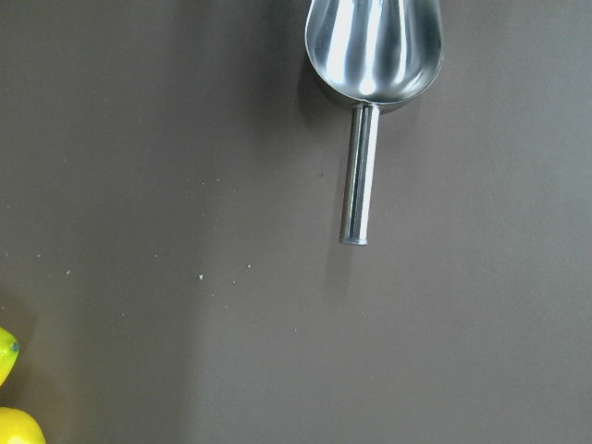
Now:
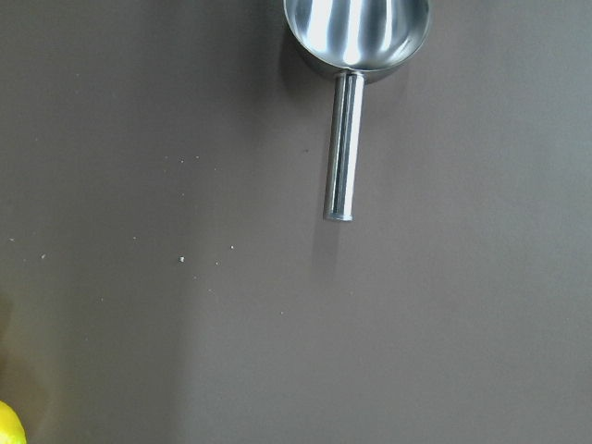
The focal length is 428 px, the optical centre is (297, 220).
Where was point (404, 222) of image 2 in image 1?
[414, 245]
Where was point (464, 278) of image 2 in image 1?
[472, 300]
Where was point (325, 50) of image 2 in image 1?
[342, 82]
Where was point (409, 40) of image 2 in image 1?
[422, 73]
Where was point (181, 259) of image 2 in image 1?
[200, 277]
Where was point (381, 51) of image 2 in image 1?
[395, 83]
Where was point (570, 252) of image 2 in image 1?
[573, 277]
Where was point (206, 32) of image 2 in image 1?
[229, 61]
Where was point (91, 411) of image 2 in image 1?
[109, 422]
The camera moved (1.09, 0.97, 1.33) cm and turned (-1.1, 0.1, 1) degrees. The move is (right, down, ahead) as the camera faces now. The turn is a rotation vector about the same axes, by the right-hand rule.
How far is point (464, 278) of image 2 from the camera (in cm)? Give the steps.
In image 1: (472, 300)
Lens distortion: small
Corrected for the turn = (472, 300) rotated by (1.1, -0.1, -1) degrees = (472, 288)
Shift in y = 288 − 278 = 10 px
Pixels from centre = 288 − 220 = 68 px
Depth = (focal length × move down − pixels from centre × move ahead) / shift = (428 × 0.97 − 68 × 1.33) / 10 = (415.16 − 90.44) / 10 = 324.72 / 10 = 32.5 cm
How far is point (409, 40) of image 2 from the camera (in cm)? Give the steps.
In image 1: (422, 73)
Lens distortion: small
Corrected for the turn = (422, 73) rotated by (1.1, -0.1, -1) degrees = (419, 62)
Shift in y = 62 − 40 = 22 px
Pixels from centre = 62 − 220 = -158 px
Depth = (focal length × move down − pixels from centre × move ahead) / shift = (428 × 0.97 − (-158) × 1.33) / 22 = (415.16 − (-210.14)) / 22 = 625.3 / 22 = 28.4 cm
